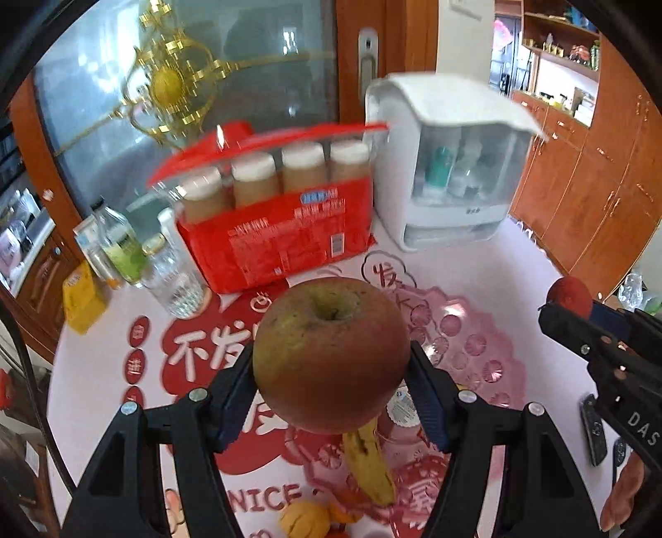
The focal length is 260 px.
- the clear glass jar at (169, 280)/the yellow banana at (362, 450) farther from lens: The clear glass jar.
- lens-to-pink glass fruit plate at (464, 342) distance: 29.0 centimeters.
